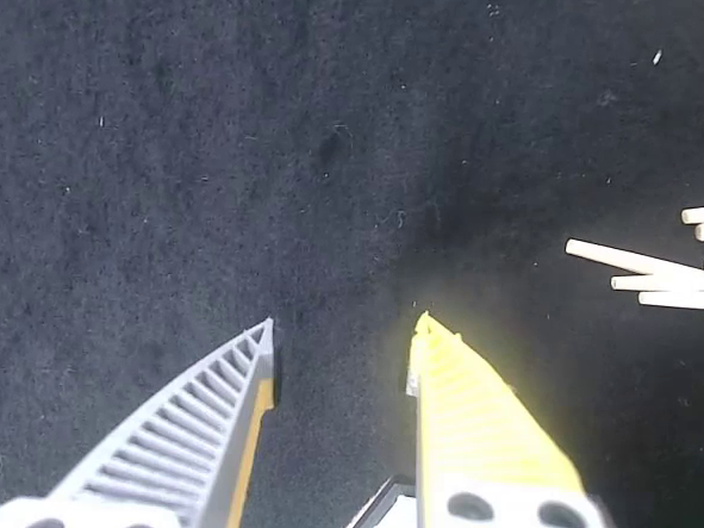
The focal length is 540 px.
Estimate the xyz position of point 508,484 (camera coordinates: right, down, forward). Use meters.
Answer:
(0.023, 0.033, 0.083)

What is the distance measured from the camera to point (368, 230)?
175 mm

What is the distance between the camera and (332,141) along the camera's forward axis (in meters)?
0.172

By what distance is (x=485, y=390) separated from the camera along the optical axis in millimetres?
107

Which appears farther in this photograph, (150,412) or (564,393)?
(564,393)

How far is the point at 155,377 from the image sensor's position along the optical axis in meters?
0.191

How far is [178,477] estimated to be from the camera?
8.4 cm

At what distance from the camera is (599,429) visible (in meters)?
0.181

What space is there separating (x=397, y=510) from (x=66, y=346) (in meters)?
0.130

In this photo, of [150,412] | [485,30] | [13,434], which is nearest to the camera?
[150,412]

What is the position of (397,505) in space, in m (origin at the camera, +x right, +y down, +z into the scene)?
(0.015, 0.083, 0.188)

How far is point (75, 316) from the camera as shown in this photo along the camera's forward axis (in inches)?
7.48

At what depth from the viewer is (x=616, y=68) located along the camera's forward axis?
16.1cm

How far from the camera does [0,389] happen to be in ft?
0.650

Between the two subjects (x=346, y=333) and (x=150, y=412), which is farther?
(x=346, y=333)

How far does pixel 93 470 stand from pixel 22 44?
0.154 metres

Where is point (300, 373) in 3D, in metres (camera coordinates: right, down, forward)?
(-0.018, 0.038, 0.187)

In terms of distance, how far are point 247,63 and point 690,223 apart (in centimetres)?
14.4

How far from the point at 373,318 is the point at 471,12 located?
0.099 metres

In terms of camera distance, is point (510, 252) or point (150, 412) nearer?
point (150, 412)

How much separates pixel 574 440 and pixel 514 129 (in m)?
0.103

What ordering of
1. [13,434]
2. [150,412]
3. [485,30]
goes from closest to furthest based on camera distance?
[150,412] < [485,30] < [13,434]

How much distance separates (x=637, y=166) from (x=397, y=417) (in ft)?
0.360
